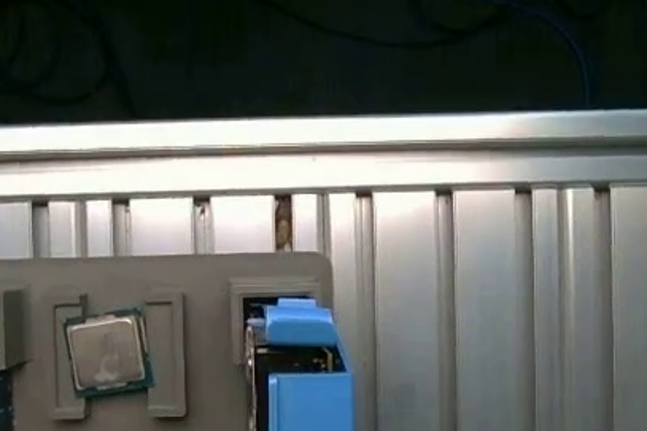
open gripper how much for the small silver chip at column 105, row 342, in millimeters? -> Around 35 millimeters
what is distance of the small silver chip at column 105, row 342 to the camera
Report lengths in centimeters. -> Around 29.0 centimeters
